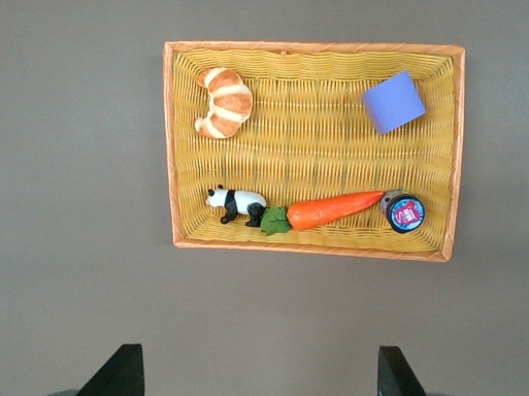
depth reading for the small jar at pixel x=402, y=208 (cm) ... 52.0
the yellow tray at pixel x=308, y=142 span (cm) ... 40.1
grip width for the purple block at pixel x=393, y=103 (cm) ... 6.6
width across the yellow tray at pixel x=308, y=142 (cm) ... 27.9
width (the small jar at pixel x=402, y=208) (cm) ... 4.8
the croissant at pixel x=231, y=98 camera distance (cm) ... 55.2
